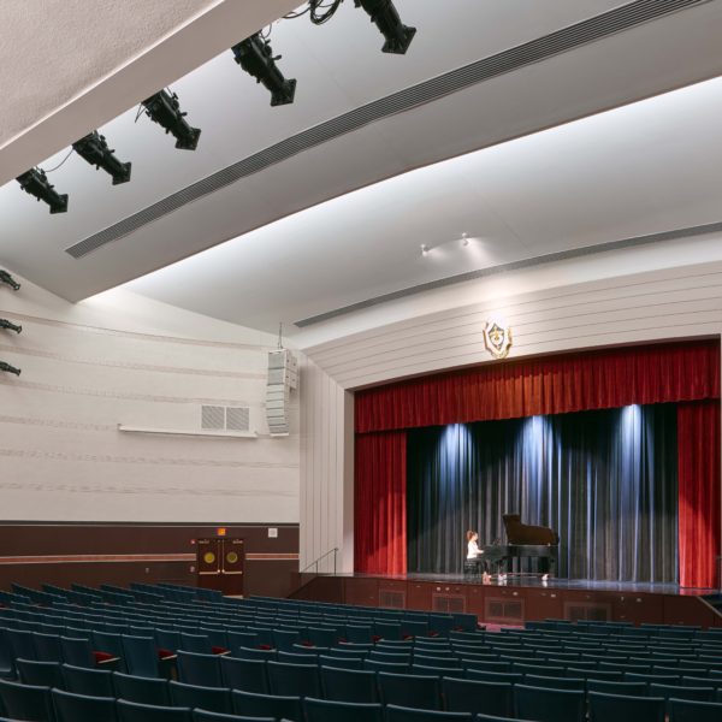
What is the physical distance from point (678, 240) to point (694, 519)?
4674 millimetres

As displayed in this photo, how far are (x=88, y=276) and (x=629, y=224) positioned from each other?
31.3ft

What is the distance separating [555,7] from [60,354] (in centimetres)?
1240

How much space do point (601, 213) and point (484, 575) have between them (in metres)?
7.20

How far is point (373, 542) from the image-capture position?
20.4 metres

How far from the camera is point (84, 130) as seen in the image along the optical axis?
6.75m

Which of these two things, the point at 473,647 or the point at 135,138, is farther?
the point at 135,138

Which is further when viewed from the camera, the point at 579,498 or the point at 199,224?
the point at 579,498

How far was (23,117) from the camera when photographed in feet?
20.8

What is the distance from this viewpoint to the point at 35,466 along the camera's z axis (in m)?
17.4

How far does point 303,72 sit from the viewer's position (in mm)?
10336

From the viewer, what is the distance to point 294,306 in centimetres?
1908

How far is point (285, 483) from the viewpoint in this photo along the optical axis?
2023 centimetres

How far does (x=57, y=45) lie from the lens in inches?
216

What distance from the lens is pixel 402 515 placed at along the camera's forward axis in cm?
2016

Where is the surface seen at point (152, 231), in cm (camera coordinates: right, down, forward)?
(-333, -206, 1476)

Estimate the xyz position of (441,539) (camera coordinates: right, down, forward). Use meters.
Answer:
(1.77, 3.96, 20.52)

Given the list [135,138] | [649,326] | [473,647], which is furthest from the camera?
[649,326]

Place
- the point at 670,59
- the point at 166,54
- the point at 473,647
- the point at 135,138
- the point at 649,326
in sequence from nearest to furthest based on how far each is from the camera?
the point at 166,54
the point at 473,647
the point at 670,59
the point at 135,138
the point at 649,326

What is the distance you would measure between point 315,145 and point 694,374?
24.1 feet

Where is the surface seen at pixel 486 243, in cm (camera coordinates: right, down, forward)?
(209, -195, 1538)

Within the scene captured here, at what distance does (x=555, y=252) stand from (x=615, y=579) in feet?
21.1

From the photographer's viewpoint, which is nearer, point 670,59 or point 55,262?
point 670,59
